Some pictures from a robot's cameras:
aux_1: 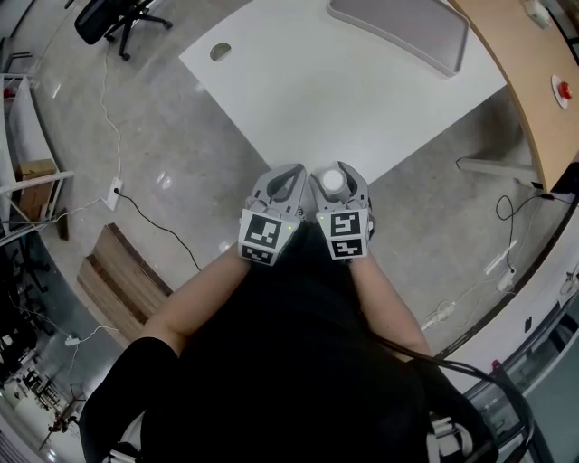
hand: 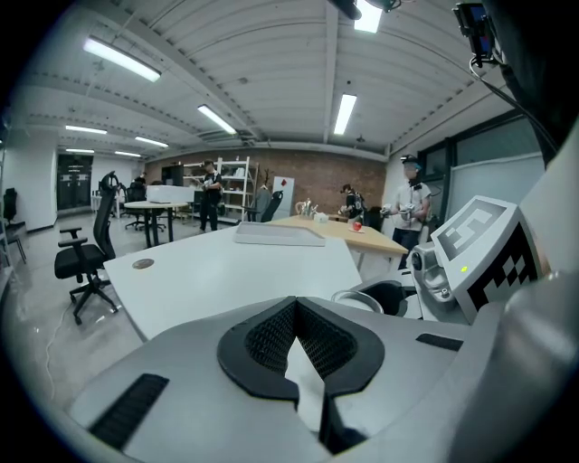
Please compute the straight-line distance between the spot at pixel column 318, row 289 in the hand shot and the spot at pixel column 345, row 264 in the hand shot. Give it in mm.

185 millimetres

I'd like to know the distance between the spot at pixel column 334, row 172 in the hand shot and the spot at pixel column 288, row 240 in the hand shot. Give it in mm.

3770 millimetres

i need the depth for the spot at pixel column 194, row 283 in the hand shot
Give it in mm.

221 millimetres

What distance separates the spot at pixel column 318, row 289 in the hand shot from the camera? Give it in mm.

273 millimetres

